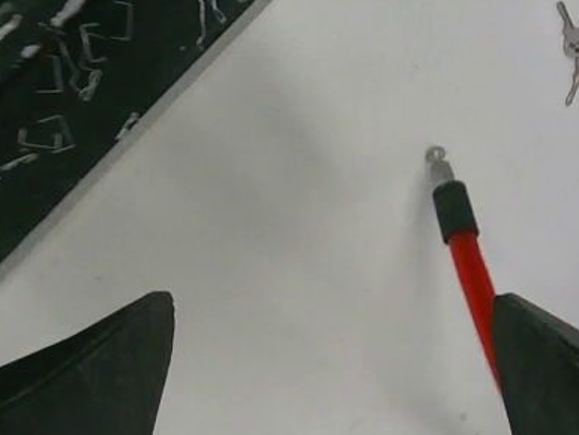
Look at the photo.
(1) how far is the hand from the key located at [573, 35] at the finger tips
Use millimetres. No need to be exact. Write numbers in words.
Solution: two hundred thirty-three millimetres
